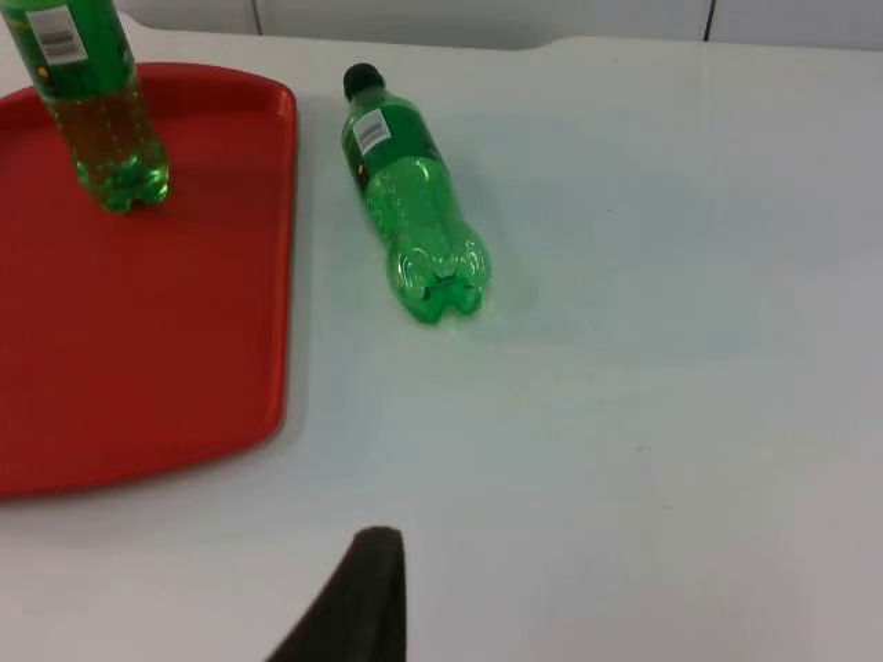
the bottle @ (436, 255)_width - 6cm
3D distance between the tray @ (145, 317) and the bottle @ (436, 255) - 19cm
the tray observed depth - 53cm
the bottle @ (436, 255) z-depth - 49cm
